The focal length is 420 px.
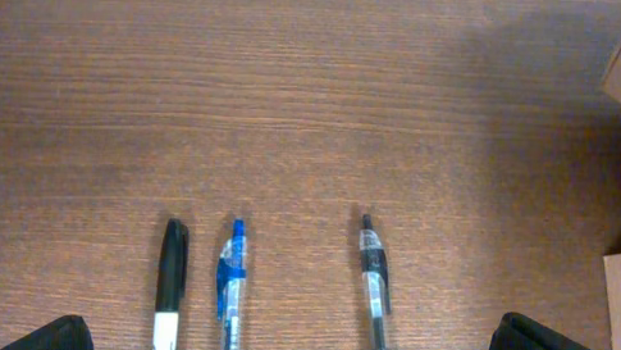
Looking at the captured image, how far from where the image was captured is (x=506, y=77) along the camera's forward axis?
28.3 cm

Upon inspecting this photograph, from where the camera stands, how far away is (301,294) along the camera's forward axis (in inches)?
9.10

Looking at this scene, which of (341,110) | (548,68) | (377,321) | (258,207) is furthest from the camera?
(548,68)

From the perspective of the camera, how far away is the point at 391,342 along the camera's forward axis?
0.227 m

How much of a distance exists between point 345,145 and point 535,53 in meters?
0.151

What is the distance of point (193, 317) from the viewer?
22.4 cm

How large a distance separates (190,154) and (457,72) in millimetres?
182

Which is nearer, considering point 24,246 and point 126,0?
point 24,246

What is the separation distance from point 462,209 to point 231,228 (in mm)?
139

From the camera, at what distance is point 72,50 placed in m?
0.268

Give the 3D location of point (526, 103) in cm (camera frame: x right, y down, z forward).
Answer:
(14.2, -4.7, 27.8)

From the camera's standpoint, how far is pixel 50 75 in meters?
0.262

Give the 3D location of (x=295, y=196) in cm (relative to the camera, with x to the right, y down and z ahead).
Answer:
(-0.9, 1.3, 24.8)

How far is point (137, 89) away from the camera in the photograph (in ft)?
0.862

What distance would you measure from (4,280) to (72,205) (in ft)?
0.175

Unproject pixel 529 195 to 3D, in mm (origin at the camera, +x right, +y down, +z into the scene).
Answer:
(134, 13, 258)

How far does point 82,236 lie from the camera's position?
233 mm

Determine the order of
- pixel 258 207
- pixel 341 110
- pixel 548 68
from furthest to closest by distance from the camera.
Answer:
pixel 548 68 > pixel 341 110 > pixel 258 207

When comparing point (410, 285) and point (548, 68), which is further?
point (548, 68)

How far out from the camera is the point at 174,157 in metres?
0.251

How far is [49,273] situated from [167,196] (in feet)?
0.252

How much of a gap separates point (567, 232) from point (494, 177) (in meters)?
0.053
